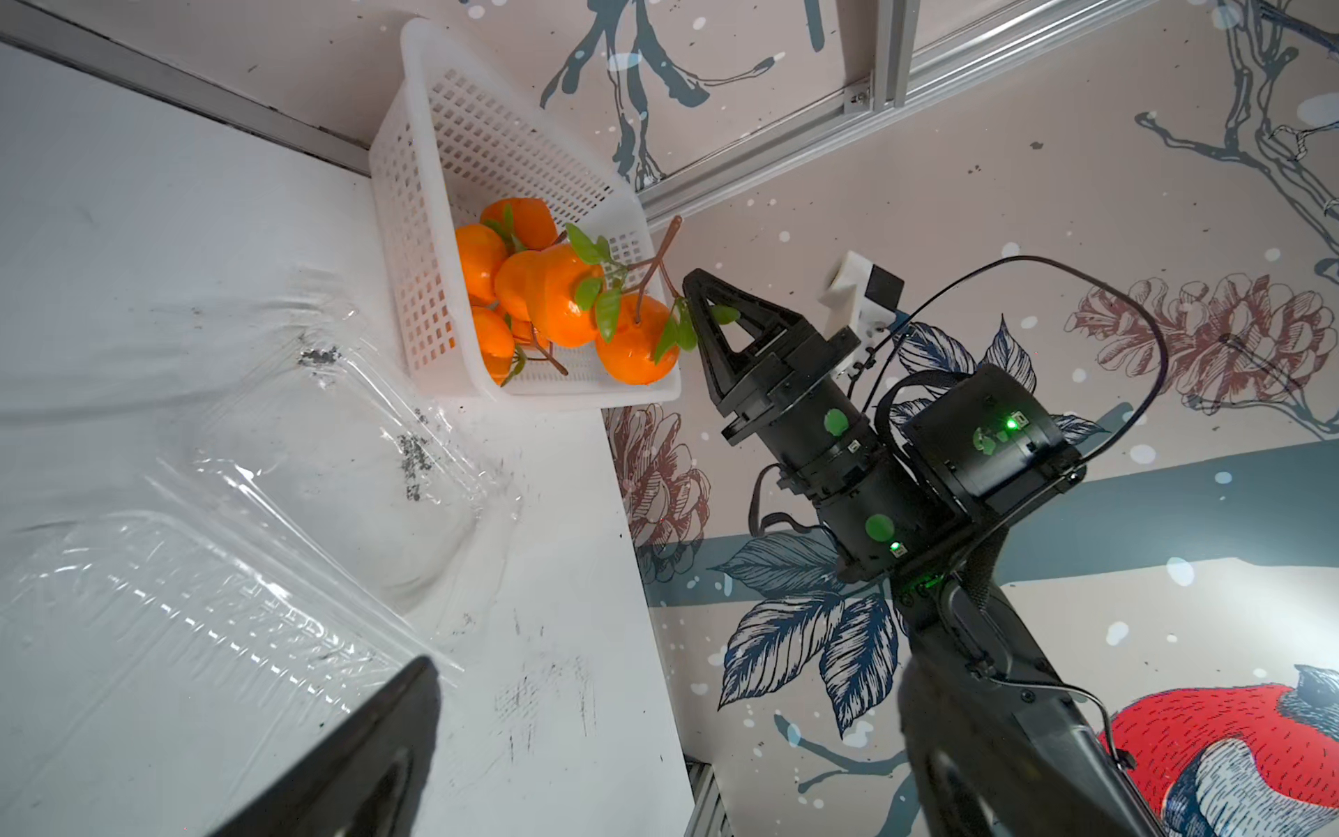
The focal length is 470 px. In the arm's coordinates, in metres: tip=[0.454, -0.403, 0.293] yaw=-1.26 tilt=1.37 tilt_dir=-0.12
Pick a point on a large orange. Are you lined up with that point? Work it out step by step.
Large orange: pixel (565, 323)
Spot straight below the gripper: (78, 728)
Offset right in the picture ≈ 0.089 m
Offset up in the picture ≈ 0.235 m
Picture right, in the arm's axes = (cos(yaw), sin(yaw)) = (cos(-1.26), sin(-1.26)) = (0.306, -0.952)
Picture up, in the arm's axes = (-sin(yaw), cos(yaw)) = (0.952, 0.306)
Move = offset right × picture right + offset up × picture up = 0.089 × (0.306, -0.952) + 0.235 × (0.952, 0.306) = (0.251, -0.013) m
New position = tip + move = (0.454, -0.403) + (0.251, -0.013) = (0.705, -0.416) m
Distance to move = √(0.251² + (-0.013)²) = 0.251 m
Lined up (within 0.02 m)? 0.251 ≥ 0.02, so no
